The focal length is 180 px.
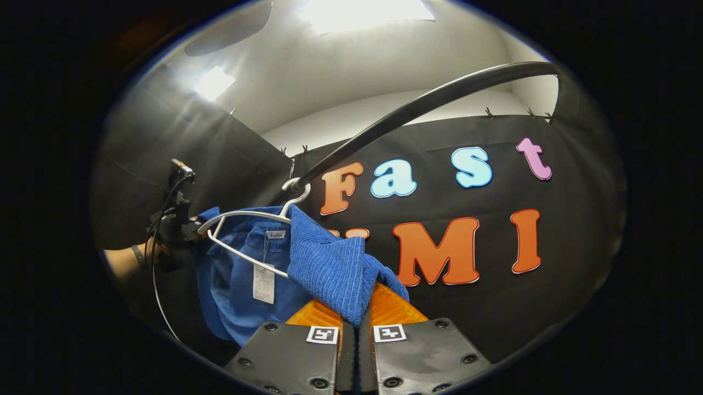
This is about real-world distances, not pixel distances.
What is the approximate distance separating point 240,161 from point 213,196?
30.5 centimetres

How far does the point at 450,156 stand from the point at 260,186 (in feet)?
3.663

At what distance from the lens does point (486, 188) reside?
0.601m

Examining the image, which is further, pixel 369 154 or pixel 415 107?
pixel 369 154

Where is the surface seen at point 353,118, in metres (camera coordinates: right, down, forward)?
(0.005, -0.944, 1.566)

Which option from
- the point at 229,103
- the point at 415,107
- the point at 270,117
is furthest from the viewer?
the point at 270,117

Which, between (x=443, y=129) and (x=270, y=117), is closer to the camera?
(x=443, y=129)

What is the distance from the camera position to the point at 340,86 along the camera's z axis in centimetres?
152.1

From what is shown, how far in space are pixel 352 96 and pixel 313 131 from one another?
0.678 metres

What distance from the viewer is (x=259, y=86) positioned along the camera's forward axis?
126.4 cm

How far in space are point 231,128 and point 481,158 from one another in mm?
1449

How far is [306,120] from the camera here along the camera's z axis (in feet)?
6.088

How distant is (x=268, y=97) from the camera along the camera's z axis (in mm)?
1452

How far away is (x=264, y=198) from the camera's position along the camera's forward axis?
1022 millimetres

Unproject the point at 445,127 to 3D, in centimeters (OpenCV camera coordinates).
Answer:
(52.6, -48.3, 81.5)

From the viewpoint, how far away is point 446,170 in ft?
2.403

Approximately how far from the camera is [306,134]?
1746 millimetres

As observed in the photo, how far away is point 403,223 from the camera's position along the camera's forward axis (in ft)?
2.475

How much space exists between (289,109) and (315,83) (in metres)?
0.500

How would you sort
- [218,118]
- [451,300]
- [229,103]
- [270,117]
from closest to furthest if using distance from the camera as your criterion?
[451,300] → [218,118] → [229,103] → [270,117]

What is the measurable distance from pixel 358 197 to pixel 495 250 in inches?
28.70

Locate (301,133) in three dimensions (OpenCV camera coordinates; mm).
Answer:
(-599, -892, 1804)

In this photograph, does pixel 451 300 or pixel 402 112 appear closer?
pixel 402 112
